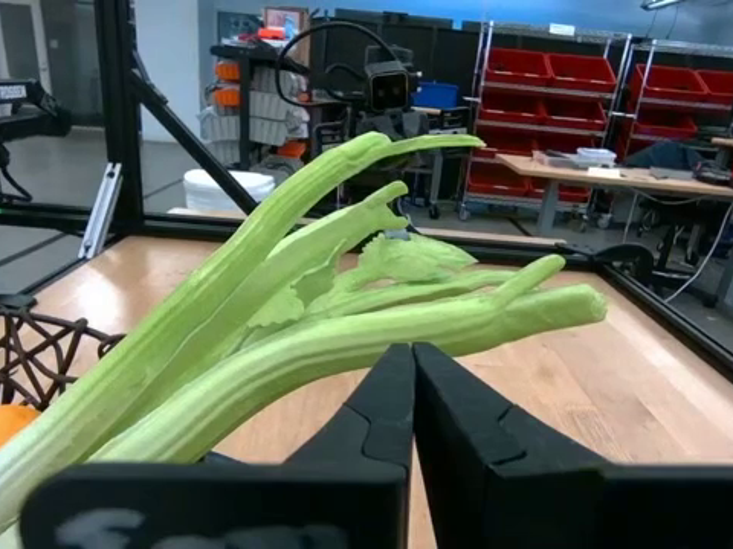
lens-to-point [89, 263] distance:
0.615 m.
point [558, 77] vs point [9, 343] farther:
Point [558, 77].
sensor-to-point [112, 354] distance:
0.167 m.
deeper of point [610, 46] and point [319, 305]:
Point [610, 46].
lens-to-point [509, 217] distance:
4.316 m.
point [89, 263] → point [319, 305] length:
0.538 m.
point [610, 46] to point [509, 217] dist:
1.674 m.
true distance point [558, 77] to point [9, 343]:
4.550 m.
